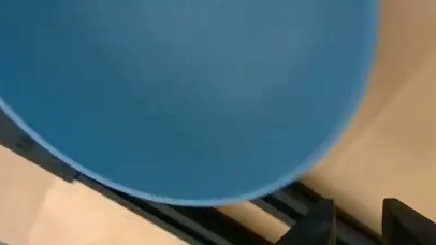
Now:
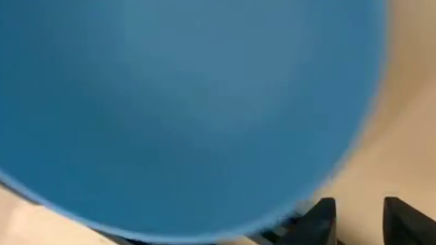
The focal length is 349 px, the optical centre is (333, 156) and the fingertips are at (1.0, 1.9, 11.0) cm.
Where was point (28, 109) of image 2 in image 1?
[67, 91]
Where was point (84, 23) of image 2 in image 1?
[107, 15]
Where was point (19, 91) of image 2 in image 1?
[59, 76]
